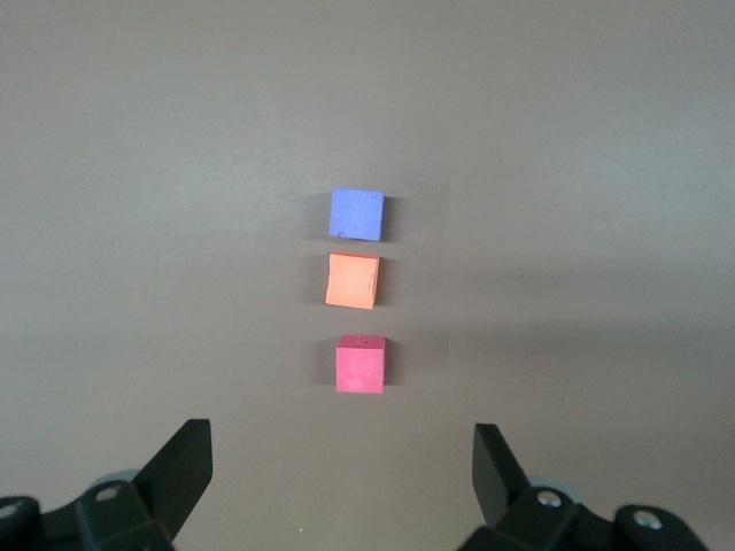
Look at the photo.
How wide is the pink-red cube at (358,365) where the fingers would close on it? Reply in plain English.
6.3 cm, roughly.
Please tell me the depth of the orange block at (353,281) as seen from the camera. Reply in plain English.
Maybe 54.9 cm.
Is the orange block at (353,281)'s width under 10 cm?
Yep.
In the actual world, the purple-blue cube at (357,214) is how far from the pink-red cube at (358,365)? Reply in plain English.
Somewhere around 19.0 cm.
